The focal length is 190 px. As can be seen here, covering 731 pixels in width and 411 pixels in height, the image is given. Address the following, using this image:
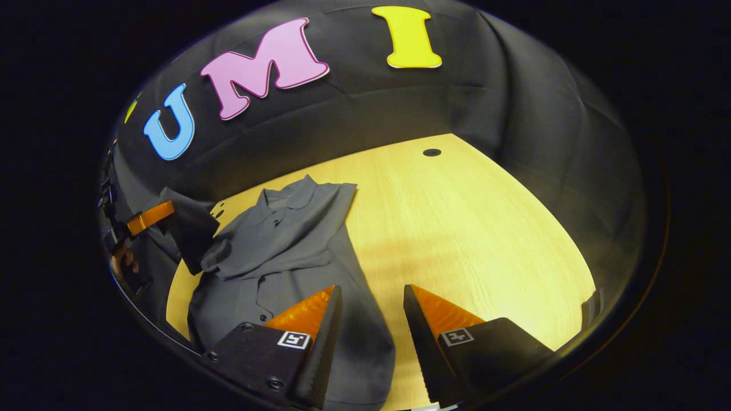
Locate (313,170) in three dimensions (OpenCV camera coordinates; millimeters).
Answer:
(-179, -151, 594)

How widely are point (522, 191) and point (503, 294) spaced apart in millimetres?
244

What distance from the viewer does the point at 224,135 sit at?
427mm

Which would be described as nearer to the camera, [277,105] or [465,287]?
[465,287]

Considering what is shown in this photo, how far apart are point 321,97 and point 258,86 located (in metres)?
0.197

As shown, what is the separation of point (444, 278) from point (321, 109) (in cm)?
55.0

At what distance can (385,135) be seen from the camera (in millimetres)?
557

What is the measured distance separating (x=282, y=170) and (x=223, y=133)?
28.8cm

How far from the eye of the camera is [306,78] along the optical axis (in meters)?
0.352

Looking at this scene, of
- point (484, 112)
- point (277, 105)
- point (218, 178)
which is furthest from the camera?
point (218, 178)

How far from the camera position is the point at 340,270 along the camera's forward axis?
0.853ft

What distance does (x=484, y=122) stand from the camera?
18.79 inches

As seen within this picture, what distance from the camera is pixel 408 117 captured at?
50.6 cm

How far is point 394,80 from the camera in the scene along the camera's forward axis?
1.278ft

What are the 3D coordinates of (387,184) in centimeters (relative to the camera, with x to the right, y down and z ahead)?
(4.8, -6.8, 41.3)

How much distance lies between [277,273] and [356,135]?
498mm

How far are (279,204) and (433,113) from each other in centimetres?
57.7

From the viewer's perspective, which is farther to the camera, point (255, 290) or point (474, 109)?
point (474, 109)

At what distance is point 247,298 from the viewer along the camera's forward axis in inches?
9.70

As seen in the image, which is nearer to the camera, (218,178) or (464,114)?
(464,114)

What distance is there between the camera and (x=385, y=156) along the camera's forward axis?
1.748 feet

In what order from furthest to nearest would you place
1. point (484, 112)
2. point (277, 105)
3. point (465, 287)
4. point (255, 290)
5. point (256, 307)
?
point (484, 112) → point (277, 105) → point (255, 290) → point (256, 307) → point (465, 287)

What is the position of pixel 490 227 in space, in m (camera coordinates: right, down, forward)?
(0.197, 0.031, 0.241)
